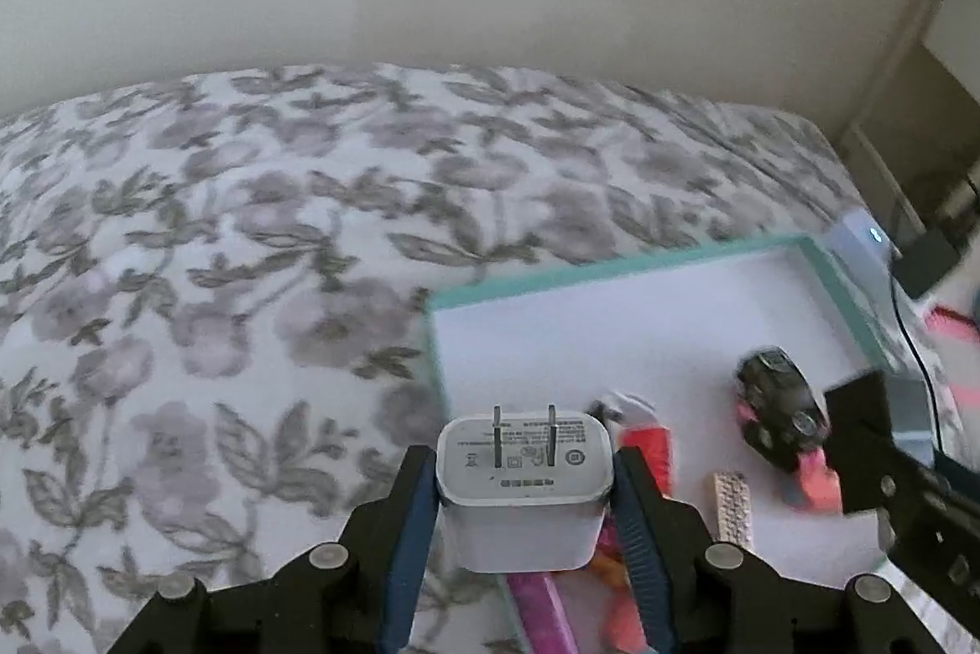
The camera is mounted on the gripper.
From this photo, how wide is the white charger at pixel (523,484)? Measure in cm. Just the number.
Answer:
3.6
